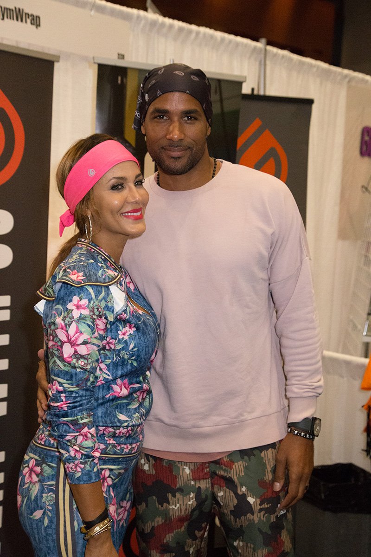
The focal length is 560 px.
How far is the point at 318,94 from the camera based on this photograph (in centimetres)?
341

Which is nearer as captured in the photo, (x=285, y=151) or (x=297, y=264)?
(x=297, y=264)

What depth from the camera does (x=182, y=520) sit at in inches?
62.7

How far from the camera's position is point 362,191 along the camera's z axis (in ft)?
11.8

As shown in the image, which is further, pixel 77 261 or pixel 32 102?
pixel 32 102

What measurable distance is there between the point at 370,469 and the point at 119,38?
2.69m

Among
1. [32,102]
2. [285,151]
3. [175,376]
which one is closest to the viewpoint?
[175,376]

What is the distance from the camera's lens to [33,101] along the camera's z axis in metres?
2.23

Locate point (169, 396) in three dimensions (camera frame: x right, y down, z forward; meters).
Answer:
(-0.05, 0.34, 1.61)

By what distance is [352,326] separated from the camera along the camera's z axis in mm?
3477

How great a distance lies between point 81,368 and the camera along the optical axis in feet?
4.14

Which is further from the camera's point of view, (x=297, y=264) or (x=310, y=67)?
(x=310, y=67)

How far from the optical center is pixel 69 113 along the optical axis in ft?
8.39

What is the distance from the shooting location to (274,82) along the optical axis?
3.19 meters

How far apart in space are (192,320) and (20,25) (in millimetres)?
1464

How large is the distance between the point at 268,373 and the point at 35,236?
1186 millimetres

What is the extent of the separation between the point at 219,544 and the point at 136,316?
5.70ft

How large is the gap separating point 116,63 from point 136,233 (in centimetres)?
115

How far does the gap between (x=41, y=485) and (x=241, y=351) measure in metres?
0.63

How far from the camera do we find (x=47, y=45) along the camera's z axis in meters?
2.30

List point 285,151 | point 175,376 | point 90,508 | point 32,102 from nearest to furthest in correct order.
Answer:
point 90,508 → point 175,376 → point 32,102 → point 285,151

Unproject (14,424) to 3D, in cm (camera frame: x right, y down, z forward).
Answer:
(-70, 59, 228)

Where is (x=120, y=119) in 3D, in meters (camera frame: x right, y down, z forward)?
(-0.28, -0.68, 2.37)
